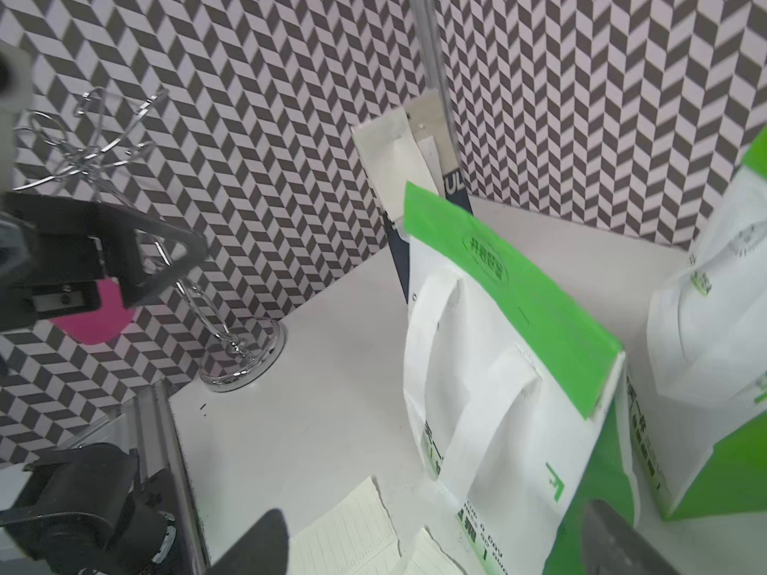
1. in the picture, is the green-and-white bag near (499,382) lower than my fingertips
no
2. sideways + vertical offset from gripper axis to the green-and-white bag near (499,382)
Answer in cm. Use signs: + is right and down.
(4.1, 2.4)
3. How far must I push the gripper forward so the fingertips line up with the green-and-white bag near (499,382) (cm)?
9.0
